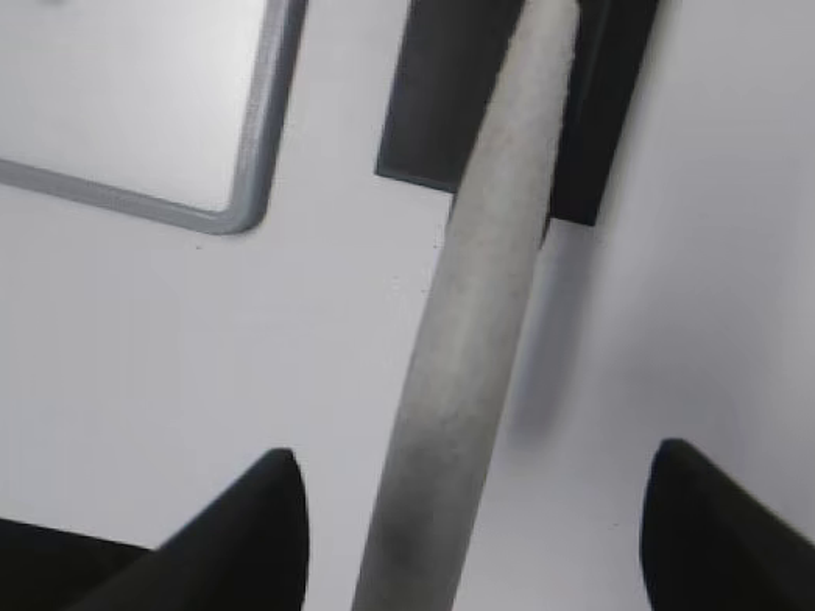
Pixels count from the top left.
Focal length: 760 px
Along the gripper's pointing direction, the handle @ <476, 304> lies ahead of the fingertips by 0.017 m.
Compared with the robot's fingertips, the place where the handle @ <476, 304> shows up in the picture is higher.
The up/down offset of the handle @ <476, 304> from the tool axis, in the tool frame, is 0.027 m up.
